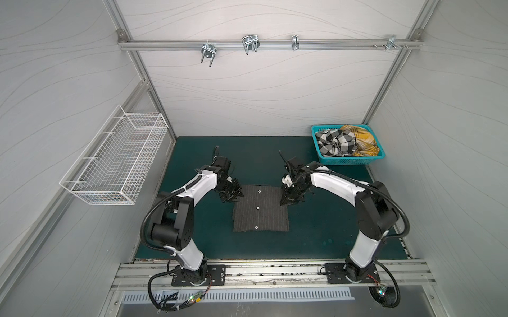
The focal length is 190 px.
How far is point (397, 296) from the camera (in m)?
0.705
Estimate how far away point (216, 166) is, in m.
0.763
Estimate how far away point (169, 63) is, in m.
0.916
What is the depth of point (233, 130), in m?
1.237
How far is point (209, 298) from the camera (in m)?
0.707
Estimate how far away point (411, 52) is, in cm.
85.5
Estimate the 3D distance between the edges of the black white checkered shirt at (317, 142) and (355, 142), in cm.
19.8
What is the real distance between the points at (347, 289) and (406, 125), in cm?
74.2
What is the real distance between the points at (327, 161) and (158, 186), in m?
0.941
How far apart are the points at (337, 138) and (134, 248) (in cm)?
114.7
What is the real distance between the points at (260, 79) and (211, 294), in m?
0.945
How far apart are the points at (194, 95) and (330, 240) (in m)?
0.976
